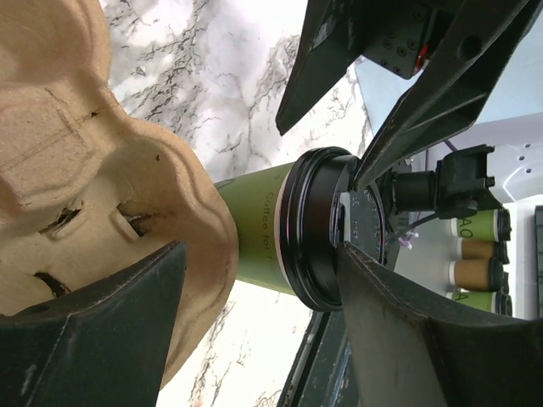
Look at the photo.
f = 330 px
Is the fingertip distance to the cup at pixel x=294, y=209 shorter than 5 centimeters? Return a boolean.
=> true
